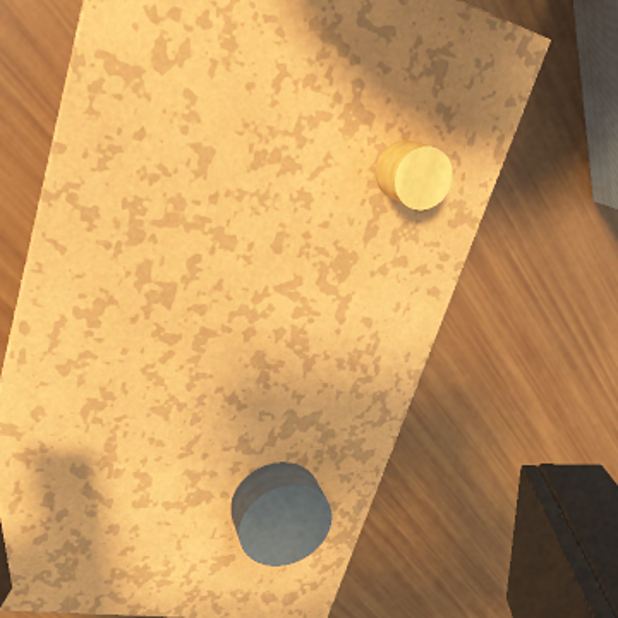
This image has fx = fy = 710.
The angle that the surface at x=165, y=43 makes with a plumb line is 90°.
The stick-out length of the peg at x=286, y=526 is 0.9 cm.
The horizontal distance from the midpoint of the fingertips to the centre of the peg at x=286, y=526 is 3.3 cm.
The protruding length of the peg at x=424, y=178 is 0.9 cm.
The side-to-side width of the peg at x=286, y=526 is 2.0 cm.
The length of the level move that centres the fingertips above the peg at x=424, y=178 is 5.8 cm.
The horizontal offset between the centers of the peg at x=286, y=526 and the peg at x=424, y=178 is 7.5 cm.
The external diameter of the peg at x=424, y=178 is 1.1 cm.
